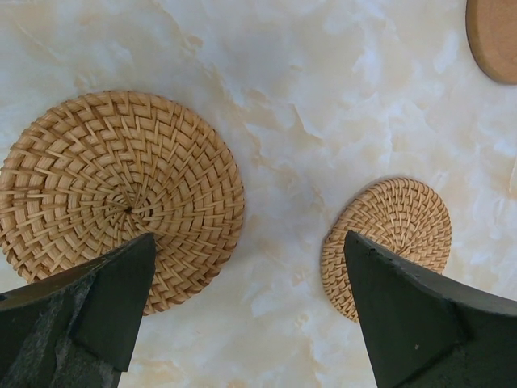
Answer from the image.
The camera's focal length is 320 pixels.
Which way should I jog the tool to line it up with the light wooden round coaster located at [490, 19], left or right? Answer in a sentence. -> In this image, the light wooden round coaster located at [490, 19] sits on the gripper's right.
What's the approach-axis offset to the light wooden round coaster located at [490, 19] from the fingertips? [centimetres] Answer in a sentence. -> Counting only the direction the gripper points, the light wooden round coaster located at [490, 19] is ahead of the jaw tips by 12.4 centimetres.
I need the distance between the fingertips and the woven coaster located at [115, 166]. [centimetres] Answer in a sentence. -> The straight-line distance between the gripper tips and the woven coaster located at [115, 166] is 6.9 centimetres.
